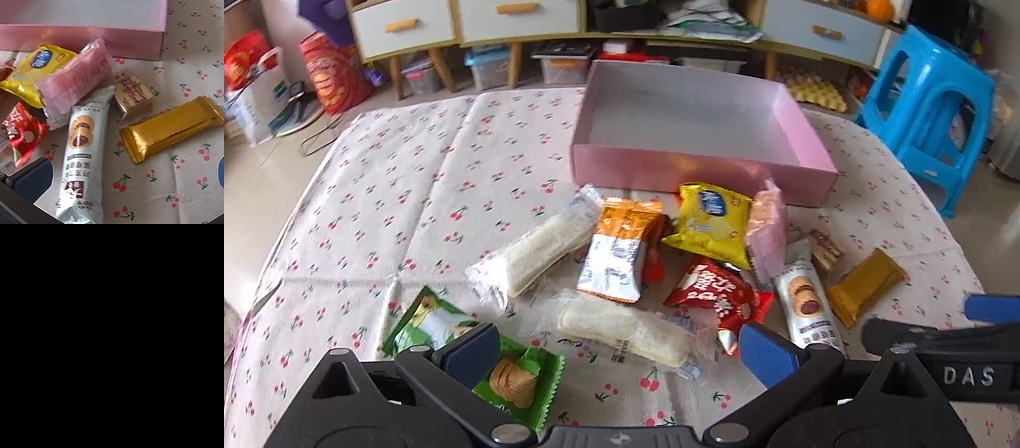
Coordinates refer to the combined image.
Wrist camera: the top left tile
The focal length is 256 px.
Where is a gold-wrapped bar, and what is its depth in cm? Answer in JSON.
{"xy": [170, 129], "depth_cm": 24.1}
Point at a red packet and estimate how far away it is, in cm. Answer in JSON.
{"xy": [23, 132], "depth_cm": 21.8}
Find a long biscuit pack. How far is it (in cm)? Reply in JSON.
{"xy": [84, 153], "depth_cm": 20.8}
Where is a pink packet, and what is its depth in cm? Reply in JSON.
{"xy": [78, 81], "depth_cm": 24.1}
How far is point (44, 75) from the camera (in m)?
0.25
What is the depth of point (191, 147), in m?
0.24
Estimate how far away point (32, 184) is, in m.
0.10
